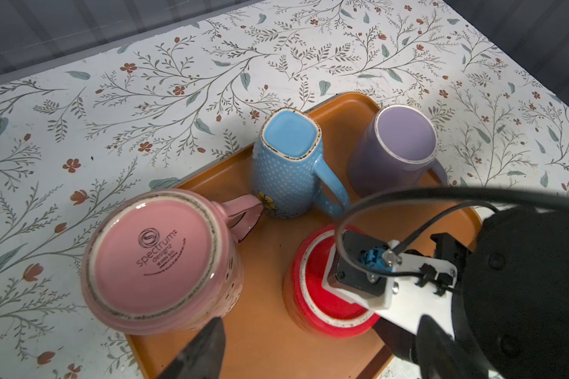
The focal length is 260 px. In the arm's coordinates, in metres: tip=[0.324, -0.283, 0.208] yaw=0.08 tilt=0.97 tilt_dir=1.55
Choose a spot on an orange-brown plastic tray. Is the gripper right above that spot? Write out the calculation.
Orange-brown plastic tray: pixel (287, 369)
Spot straight below the gripper: (290, 333)
Error right in the picture: about -0.001 m
Error up in the picture: about -0.028 m
Picture right, in the arm's axes = (cos(yaw), sin(yaw)) = (cos(0.08), sin(0.08)) = (0.997, 0.080)
Picture up, in the arm's axes = (-sin(yaw), cos(yaw)) = (-0.080, 0.997)
Move = error right * picture right + error up * picture up = -0.001 * (0.997, 0.080) + (-0.028) * (-0.080, 0.997) = (0.001, -0.028) m
Goal = tip + move = (0.324, -0.283) + (0.001, -0.028) = (0.325, -0.311) m
Distance to move = sqrt(0.001^2 + (-0.028)^2) = 0.028 m
Lined up (within 0.02 m)? 0.028 >= 0.02, so no
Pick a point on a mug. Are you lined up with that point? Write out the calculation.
Mug: pixel (290, 168)
Spot straight below the gripper: (290, 333)
Error right in the picture: about -0.011 m
Error up in the picture: about 0.119 m
Picture right, in the arm's axes = (cos(yaw), sin(yaw)) = (cos(0.08), sin(0.08)) = (0.997, 0.080)
Picture up, in the arm's axes = (-sin(yaw), cos(yaw)) = (-0.080, 0.997)
Move = error right * picture right + error up * picture up = -0.011 * (0.997, 0.080) + 0.119 * (-0.080, 0.997) = (-0.020, 0.118) m
Goal = tip + move = (0.324, -0.283) + (-0.020, 0.118) = (0.304, -0.165) m
Distance to move = sqrt((-0.020)^2 + 0.118^2) = 0.120 m
Lined up (within 0.02 m)? 0.120 >= 0.02, so no
